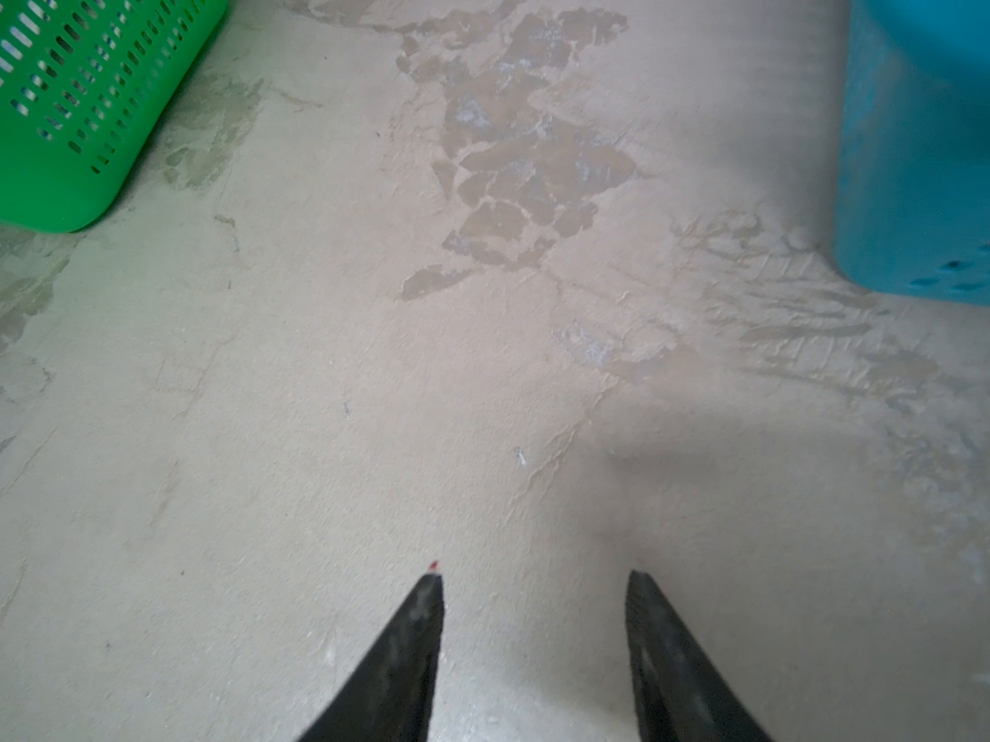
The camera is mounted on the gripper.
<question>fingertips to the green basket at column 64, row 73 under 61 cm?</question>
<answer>Yes.</answer>
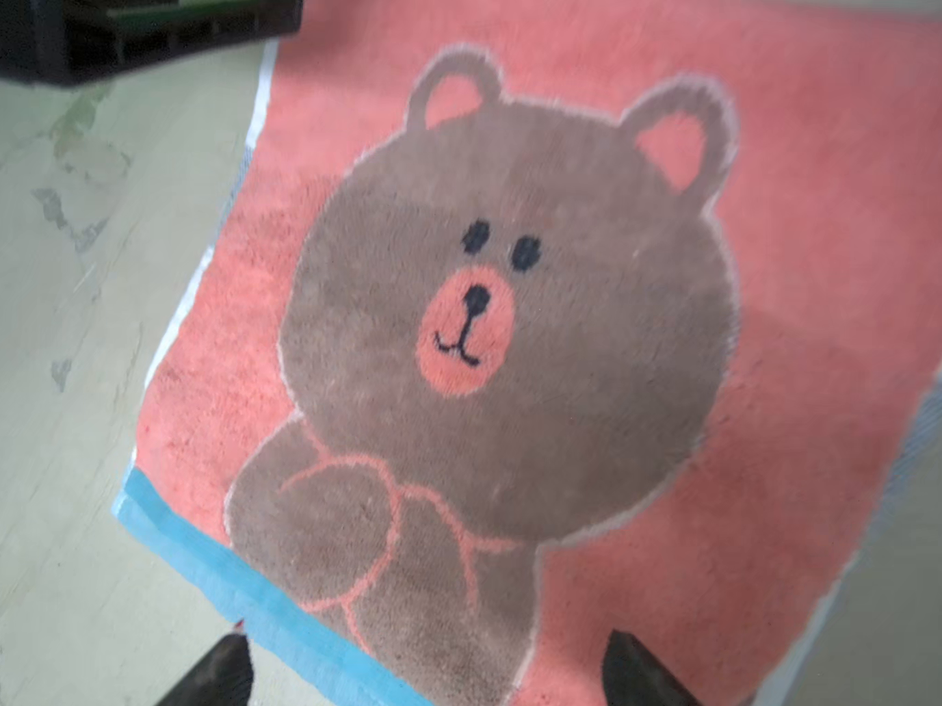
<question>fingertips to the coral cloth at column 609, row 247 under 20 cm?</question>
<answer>Yes.</answer>
